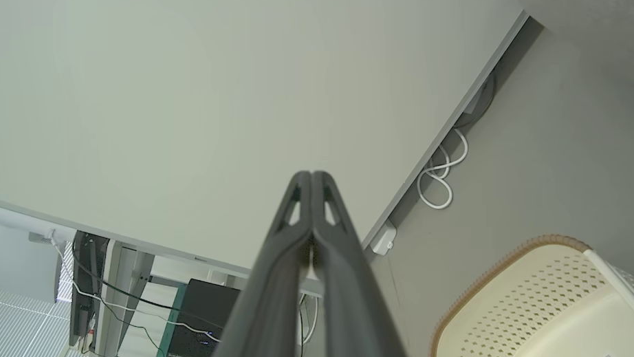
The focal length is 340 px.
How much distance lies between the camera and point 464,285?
27.34 inches

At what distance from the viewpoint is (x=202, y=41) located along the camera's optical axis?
64.6cm

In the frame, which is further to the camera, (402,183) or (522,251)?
(402,183)

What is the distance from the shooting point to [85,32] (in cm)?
61.9

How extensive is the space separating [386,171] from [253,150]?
33.5 centimetres

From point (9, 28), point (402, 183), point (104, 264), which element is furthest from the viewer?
point (104, 264)

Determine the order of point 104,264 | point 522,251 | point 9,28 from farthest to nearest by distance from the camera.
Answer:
point 104,264, point 9,28, point 522,251

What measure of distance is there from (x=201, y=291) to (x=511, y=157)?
1.81 meters

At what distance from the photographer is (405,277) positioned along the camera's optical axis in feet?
2.90

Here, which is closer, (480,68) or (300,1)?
(300,1)

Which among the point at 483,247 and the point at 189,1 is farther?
the point at 483,247

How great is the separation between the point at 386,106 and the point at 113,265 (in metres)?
0.95

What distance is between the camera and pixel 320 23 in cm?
64.2

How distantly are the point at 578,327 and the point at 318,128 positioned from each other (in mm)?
573

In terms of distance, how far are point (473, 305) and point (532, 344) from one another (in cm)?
12.5

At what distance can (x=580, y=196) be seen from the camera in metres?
0.53

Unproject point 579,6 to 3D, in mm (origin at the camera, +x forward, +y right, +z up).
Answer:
(265, 218, 143)

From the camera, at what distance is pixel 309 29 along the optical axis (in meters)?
0.65

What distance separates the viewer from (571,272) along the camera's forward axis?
42.9 cm

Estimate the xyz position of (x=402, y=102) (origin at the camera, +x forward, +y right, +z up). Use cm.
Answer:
(74.9, 19.2, 17.0)

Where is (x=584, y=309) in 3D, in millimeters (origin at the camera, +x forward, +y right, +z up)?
(456, 367, -180)

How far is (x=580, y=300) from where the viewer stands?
455 mm

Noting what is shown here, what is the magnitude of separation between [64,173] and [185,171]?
291 millimetres
